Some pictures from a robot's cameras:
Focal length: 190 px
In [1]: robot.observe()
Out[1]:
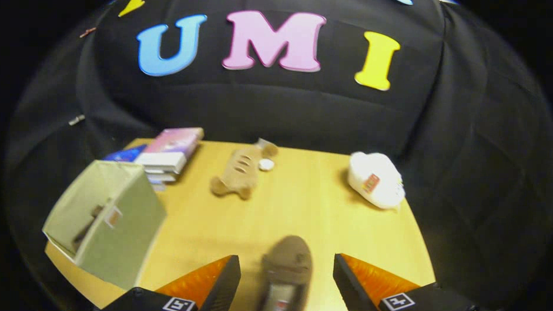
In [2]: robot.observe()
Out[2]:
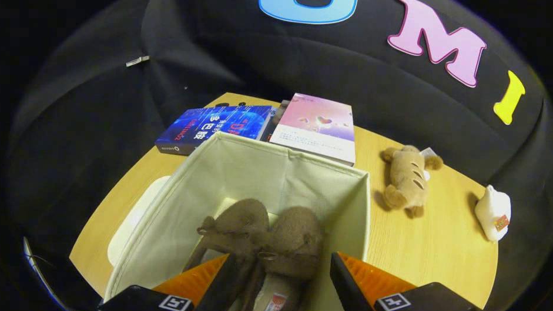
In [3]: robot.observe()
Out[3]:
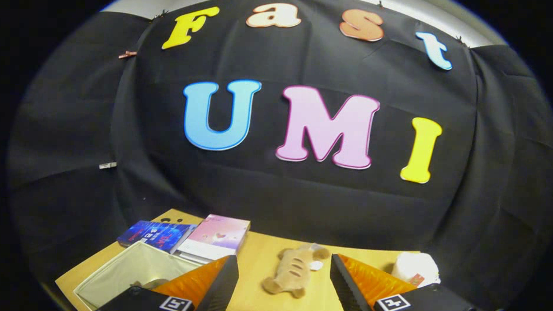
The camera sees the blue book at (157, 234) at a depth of 48.8 centimetres.
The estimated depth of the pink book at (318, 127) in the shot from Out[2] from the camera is 38.6 centimetres.
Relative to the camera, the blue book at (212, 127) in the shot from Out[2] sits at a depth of 41.9 centimetres.
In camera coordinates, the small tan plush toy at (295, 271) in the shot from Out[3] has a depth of 40.2 centimetres.
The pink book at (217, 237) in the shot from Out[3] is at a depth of 48.8 centimetres.
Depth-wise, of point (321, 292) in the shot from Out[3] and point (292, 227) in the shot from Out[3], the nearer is point (321, 292) in the shot from Out[3].
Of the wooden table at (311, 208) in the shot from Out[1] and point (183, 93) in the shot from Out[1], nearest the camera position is the wooden table at (311, 208) in the shot from Out[1].
